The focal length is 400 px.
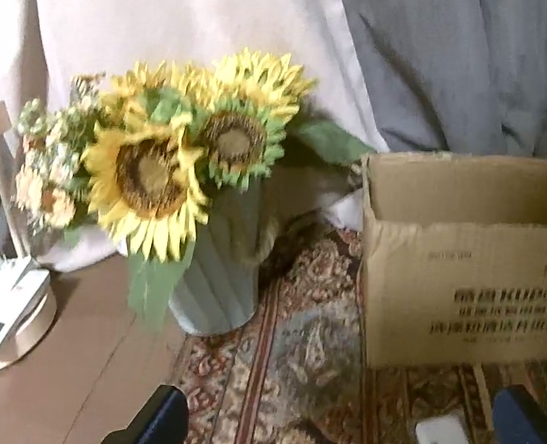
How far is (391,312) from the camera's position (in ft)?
0.972

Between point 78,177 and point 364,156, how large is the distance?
25.8 centimetres

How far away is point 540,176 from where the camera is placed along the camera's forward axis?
35.1 centimetres

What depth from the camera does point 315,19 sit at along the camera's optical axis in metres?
0.396

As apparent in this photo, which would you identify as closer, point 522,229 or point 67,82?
point 522,229

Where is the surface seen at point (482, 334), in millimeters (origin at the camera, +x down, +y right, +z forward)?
(91, 172, 291)

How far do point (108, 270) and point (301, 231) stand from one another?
29.3 centimetres

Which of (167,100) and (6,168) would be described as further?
(6,168)

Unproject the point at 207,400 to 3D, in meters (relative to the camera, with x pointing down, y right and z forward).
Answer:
(0.156, -0.063, 0.332)

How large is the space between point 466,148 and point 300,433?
0.346 m

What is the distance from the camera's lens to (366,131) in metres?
0.466

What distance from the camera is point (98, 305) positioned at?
1.619ft

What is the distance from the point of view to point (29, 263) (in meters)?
0.511

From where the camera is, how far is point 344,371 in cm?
33.9

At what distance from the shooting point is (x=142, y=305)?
0.297m

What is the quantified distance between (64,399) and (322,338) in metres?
0.283

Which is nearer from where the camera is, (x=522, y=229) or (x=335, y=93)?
(x=522, y=229)
